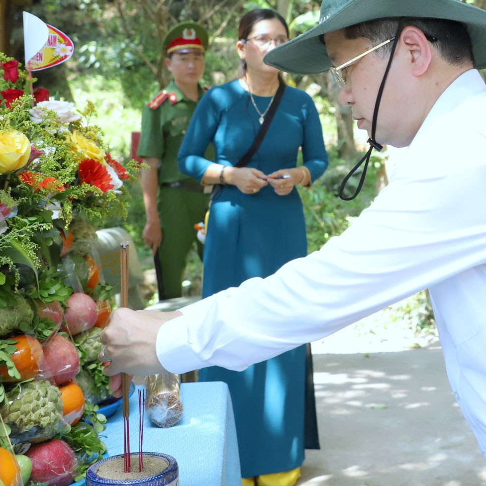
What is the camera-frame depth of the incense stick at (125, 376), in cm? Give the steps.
Edges: (124, 242), (126, 472)
Actual span across the line of sight ≈ 39.1 cm
Span in the image = √((126 - 124)² + (472 - 242)²) = 230 px
Focal length ≈ 850 px
Distance from the camera = focal length × actual span / span in the image = 850 × 39.1 / 230 = 144.5 cm
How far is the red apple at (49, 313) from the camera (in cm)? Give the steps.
Edges: (57, 300), (57, 329)
Actual span across the line of sight ≈ 5.4 cm
Span in the image = 329 - 300 = 29 px
Distance from the camera = focal length × actual span / span in the image = 850 × 5.4 / 29 = 158.3 cm
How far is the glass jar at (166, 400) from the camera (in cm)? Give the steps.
Edges: (164, 372), (165, 427)
Actual span across the line of sight ≈ 12.8 cm
Span in the image = √((165 - 164)² + (427 - 372)²) = 55 px
Distance from the camera = focal length × actual span / span in the image = 850 × 12.8 / 55 = 197.8 cm
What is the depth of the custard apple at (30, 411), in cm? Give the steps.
Edges: (0, 411), (61, 393)
Actual span across the line of sight ≈ 11.1 cm
Span in the image = √((61 - 0)² + (411 - 393)²) = 64 px
Distance from the camera = focal length × actual span / span in the image = 850 × 11.1 / 64 = 147.4 cm
